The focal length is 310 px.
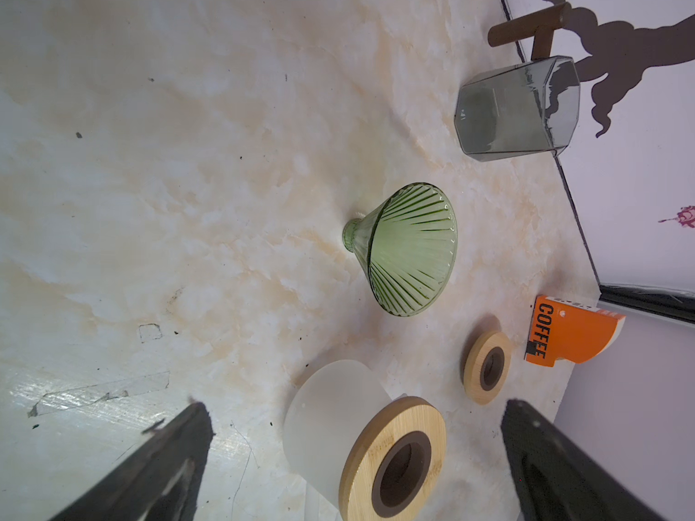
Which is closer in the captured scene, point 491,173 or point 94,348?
point 94,348

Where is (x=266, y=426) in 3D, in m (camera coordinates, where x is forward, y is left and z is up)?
(0.275, 0.070, -0.134)

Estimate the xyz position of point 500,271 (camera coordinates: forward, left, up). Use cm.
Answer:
(46.0, -23.2, -1.5)

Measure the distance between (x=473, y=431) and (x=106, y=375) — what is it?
494 mm

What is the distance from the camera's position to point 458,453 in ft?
1.56

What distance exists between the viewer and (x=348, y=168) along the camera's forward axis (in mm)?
277

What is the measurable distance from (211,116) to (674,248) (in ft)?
2.79

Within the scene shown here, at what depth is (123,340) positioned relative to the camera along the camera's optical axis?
0.667 feet

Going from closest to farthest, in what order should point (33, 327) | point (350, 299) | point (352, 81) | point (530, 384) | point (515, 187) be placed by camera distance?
point (33, 327), point (352, 81), point (350, 299), point (515, 187), point (530, 384)

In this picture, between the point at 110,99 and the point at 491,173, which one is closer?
the point at 110,99

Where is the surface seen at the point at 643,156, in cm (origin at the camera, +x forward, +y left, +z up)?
(47.9, -48.0, 15.8)

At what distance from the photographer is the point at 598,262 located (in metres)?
0.74

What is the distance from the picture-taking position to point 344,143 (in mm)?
270

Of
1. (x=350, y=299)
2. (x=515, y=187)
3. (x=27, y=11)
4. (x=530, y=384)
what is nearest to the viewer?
(x=27, y=11)

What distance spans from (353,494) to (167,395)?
0.14 meters

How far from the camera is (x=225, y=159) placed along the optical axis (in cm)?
21.8

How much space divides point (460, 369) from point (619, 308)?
630 mm

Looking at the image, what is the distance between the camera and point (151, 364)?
21.5 centimetres

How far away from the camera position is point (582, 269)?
2.155 ft

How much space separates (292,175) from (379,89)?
11.7cm

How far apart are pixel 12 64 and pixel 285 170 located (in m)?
0.15

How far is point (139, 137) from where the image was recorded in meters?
0.19

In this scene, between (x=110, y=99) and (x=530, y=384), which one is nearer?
(x=110, y=99)
